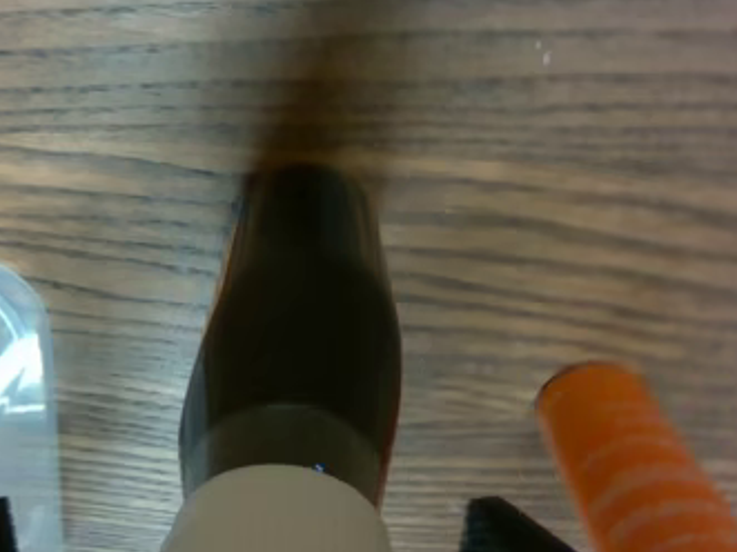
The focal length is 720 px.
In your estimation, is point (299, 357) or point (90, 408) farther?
point (90, 408)

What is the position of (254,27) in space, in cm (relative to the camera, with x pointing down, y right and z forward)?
(-5.3, -2.4, 15.3)

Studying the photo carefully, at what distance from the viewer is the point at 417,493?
0.21 meters

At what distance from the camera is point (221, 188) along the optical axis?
0.17 m

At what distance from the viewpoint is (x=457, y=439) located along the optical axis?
0.20m

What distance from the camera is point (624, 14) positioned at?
0.16m

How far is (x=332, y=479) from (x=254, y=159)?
96 mm

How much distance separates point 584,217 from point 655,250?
0.063 ft

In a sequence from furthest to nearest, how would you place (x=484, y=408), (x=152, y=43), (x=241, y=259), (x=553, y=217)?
(x=484, y=408), (x=553, y=217), (x=152, y=43), (x=241, y=259)

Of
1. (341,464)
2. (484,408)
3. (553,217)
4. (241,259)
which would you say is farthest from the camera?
(484,408)

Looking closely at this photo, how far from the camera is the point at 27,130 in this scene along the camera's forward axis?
0.516 feet

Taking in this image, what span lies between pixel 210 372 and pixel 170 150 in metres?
0.07

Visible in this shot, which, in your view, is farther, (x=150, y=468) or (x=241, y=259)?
(x=150, y=468)

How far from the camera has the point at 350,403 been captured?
0.10 m

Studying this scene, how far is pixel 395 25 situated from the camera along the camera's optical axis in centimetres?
15.5

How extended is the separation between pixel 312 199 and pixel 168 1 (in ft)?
0.17

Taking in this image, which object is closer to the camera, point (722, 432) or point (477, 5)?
point (477, 5)

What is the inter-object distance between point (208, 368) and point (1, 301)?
99 millimetres

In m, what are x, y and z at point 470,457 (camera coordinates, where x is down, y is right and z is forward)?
(0.050, 0.027, 0.208)

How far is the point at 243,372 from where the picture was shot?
10.2 centimetres

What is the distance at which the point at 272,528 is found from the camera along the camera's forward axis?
7.8 cm

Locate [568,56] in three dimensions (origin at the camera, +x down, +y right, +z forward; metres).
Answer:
(-0.046, 0.041, 0.162)

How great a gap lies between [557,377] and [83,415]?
5.02 inches
